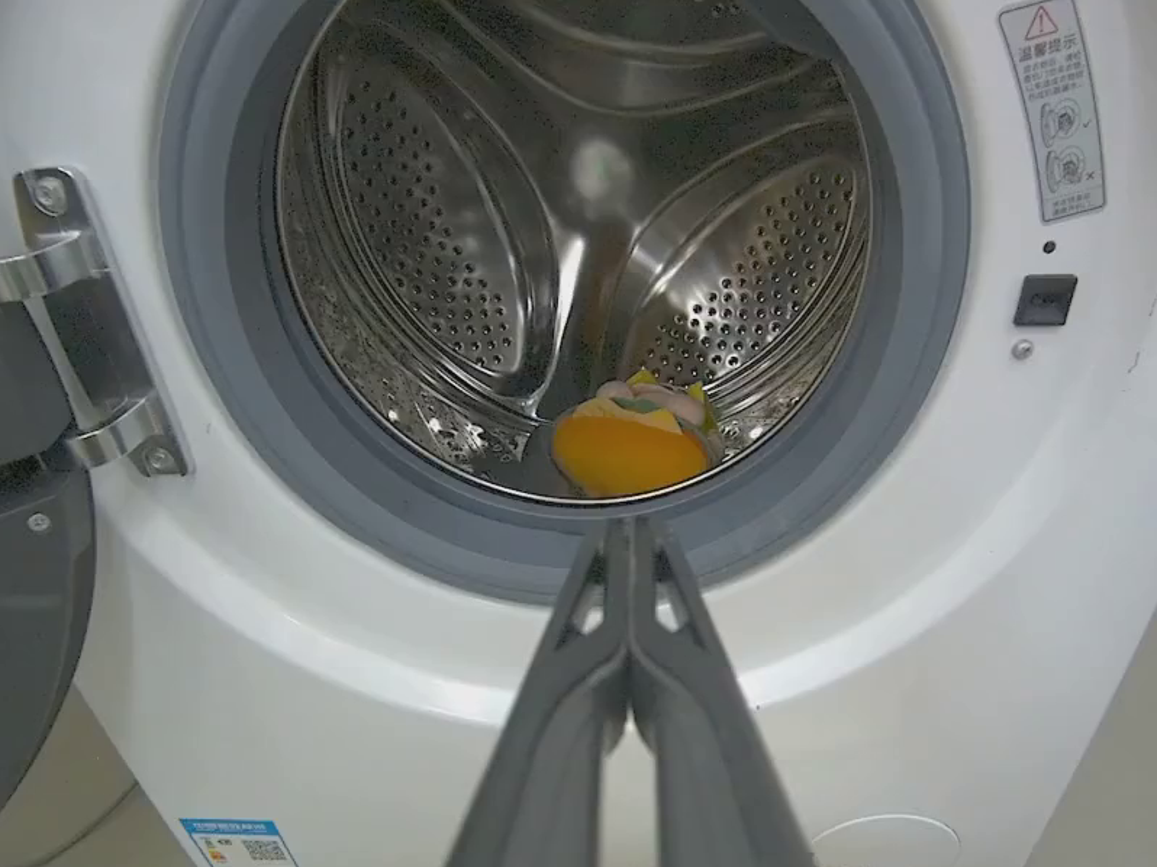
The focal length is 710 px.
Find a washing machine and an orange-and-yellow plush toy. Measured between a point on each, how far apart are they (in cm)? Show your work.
Washing machine: at (195, 257), depth ≈ 29.4 cm
Orange-and-yellow plush toy: at (632, 441), depth ≈ 59.4 cm
Gap across the image ≈ 18.8 cm
Depth gap = 59.4 - 29.4 = 30.0 cm
Straight-line distance = √(gap across the image² + depth gap²) = √(18.8² + 30.0²) = 35.4 cm
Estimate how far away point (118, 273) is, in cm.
29.7
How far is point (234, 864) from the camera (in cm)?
51.2
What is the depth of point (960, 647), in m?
0.382
